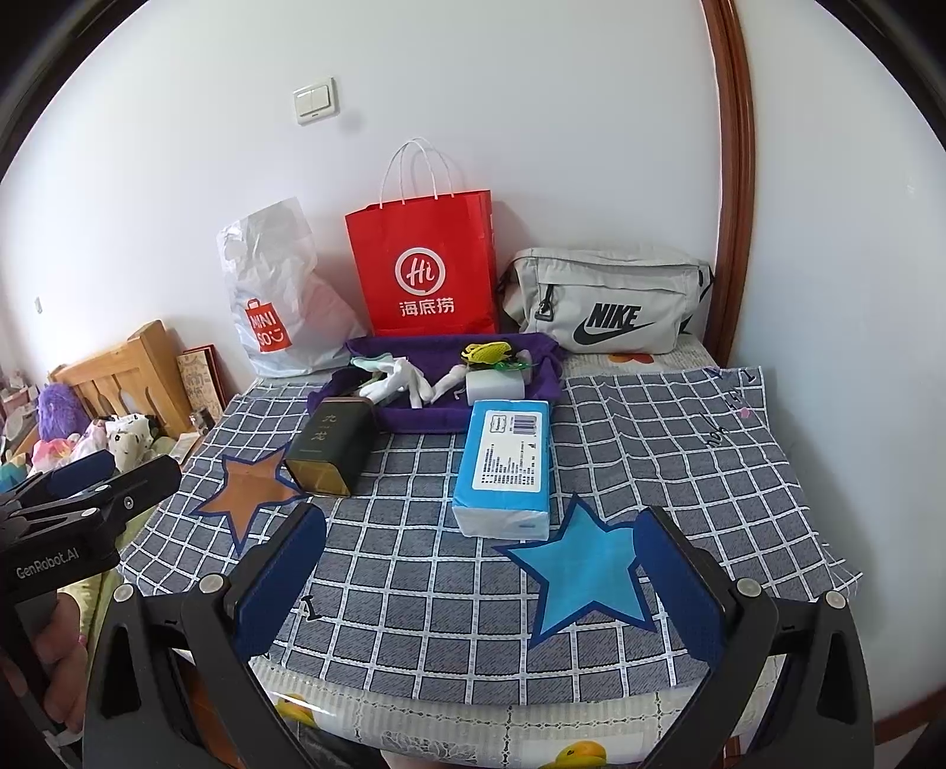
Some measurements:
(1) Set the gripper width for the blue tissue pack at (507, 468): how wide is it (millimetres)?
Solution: 91
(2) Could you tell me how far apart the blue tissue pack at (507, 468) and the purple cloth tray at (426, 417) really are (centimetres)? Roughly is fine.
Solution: 16
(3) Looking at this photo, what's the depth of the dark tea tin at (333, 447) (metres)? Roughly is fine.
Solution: 0.39
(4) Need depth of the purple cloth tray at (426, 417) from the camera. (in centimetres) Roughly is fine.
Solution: 47
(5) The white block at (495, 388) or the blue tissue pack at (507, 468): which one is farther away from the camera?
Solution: white block
